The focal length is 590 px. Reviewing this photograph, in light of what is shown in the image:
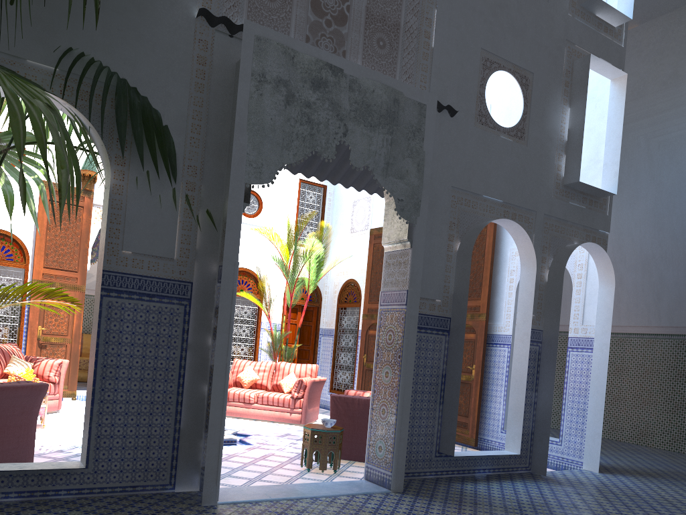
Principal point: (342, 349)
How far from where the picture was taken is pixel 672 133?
6.89 metres

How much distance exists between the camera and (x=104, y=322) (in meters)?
2.86

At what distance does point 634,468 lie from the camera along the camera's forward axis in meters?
5.19

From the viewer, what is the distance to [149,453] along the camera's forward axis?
9.87 feet

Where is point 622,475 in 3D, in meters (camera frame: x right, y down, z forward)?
(2.26, 1.02, 4.76)

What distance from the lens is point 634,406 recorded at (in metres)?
7.04

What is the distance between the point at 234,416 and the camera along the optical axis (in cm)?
701

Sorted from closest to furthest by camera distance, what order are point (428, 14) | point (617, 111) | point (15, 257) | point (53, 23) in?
point (53, 23) < point (428, 14) < point (617, 111) < point (15, 257)

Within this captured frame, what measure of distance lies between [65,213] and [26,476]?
197 inches

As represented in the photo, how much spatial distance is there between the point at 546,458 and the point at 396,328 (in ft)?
5.85

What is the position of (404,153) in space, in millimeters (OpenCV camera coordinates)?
(358, -1145, 3423)

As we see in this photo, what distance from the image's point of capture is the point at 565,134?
459 cm

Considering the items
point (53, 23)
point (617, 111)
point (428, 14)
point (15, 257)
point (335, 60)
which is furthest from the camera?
point (15, 257)

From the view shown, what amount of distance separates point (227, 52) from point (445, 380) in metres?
2.41

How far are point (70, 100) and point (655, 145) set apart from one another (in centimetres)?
676

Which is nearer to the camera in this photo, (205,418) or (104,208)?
(104,208)

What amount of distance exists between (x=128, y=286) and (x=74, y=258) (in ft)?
15.1

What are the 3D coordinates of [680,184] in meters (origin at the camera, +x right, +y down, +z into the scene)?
(3.90, -1.91, 6.77)

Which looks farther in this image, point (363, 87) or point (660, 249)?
point (660, 249)

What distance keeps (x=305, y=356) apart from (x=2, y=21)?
21.3 feet

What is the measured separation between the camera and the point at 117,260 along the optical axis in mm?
2882

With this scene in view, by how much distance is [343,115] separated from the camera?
3.19 meters

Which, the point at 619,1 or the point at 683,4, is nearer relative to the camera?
the point at 619,1
